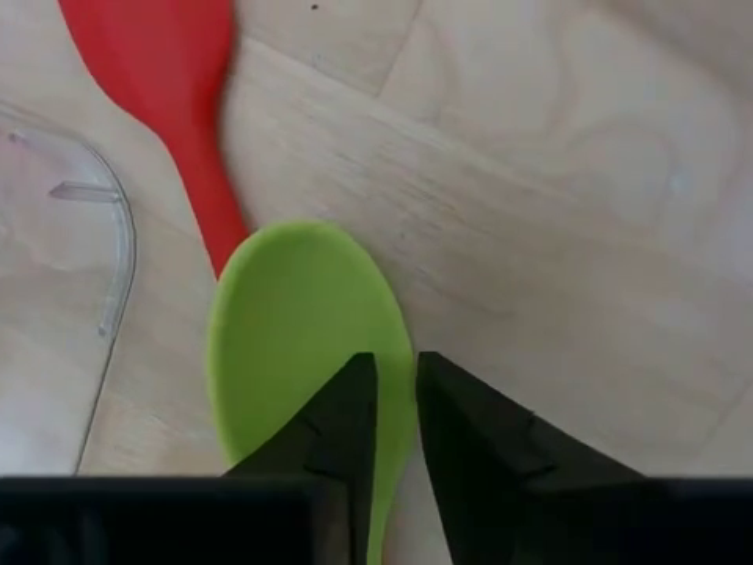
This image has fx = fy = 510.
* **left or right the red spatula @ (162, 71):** left
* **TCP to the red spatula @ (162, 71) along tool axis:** 3.8 cm
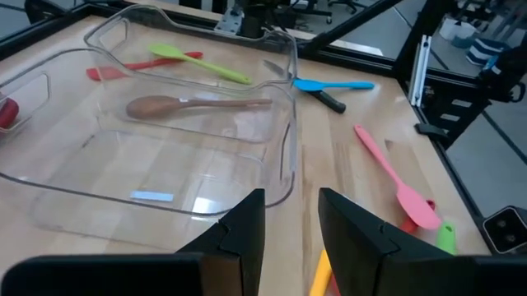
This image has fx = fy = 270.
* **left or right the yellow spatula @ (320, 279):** right
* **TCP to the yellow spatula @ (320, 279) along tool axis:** 9.8 cm
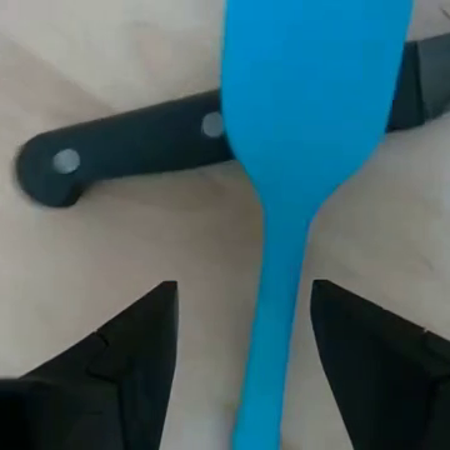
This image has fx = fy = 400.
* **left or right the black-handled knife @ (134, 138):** left
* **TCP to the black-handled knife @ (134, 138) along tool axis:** 1.6 cm
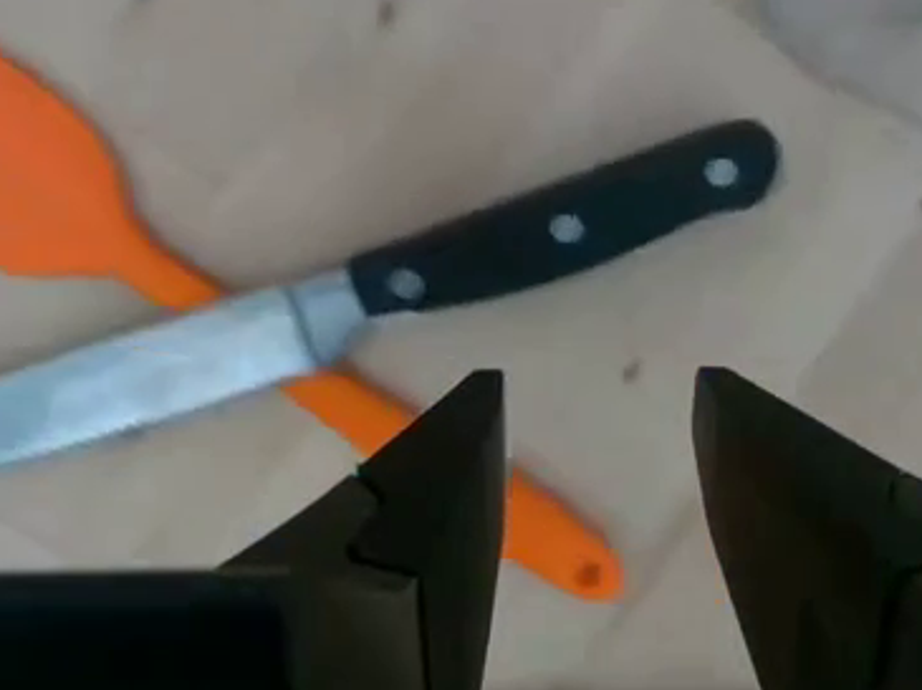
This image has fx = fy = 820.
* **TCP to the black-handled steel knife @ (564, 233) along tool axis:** 6.7 cm
